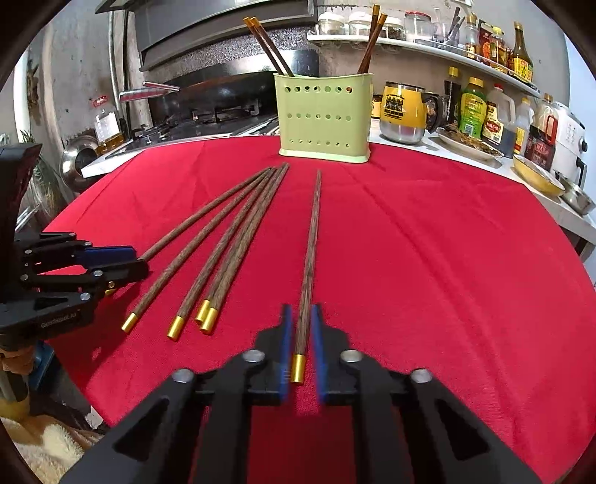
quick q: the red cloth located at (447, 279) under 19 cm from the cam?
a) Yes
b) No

a)

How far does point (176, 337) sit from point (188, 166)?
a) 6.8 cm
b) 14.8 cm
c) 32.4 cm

c)

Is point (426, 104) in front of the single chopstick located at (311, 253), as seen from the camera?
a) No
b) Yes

a)

